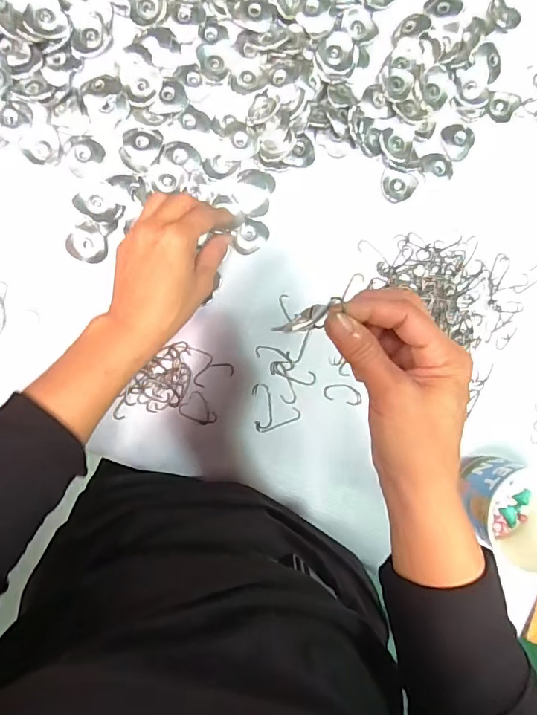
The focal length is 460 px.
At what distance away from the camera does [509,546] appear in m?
0.455

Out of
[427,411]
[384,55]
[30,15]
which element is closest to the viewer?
[427,411]

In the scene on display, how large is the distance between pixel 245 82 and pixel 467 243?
0.266 meters

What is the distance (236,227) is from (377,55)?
0.221m

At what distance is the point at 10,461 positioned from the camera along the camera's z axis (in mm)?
272

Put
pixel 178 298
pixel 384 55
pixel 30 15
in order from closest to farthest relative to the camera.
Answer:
pixel 178 298 < pixel 30 15 < pixel 384 55

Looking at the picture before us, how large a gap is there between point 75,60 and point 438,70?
34.1 centimetres

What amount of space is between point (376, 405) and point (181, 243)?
175 mm

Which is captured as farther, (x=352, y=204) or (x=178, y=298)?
(x=352, y=204)

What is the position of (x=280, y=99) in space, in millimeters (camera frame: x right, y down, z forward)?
(11, -240, 430)

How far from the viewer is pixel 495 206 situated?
473 mm

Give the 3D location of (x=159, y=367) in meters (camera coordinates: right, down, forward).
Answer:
(-0.101, 0.009, 0.431)

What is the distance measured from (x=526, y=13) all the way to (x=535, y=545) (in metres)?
0.532

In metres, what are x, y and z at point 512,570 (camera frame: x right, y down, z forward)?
(0.228, 0.199, 0.432)

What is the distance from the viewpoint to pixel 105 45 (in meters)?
0.418

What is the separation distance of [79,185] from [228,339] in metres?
0.193

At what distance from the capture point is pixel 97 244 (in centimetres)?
41.9

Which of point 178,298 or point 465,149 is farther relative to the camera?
point 465,149

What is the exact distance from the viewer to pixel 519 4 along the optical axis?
18.57 inches

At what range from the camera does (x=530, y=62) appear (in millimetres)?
471

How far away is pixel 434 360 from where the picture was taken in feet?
0.821

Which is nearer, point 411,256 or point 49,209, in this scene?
point 49,209

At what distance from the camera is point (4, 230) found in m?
0.412
